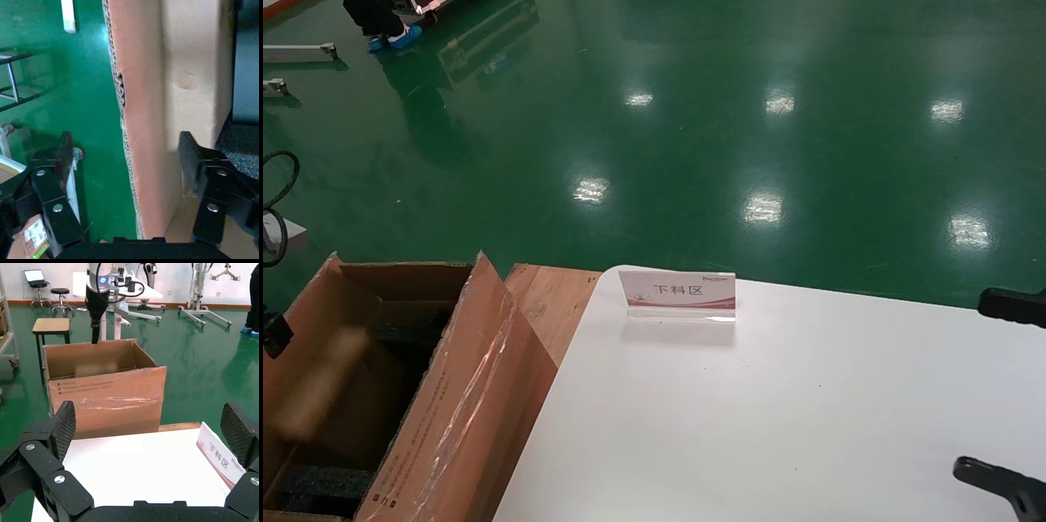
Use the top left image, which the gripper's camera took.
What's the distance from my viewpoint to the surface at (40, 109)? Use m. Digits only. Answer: 1.55
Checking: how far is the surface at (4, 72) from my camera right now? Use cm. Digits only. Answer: 153
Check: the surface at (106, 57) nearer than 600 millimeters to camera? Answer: No
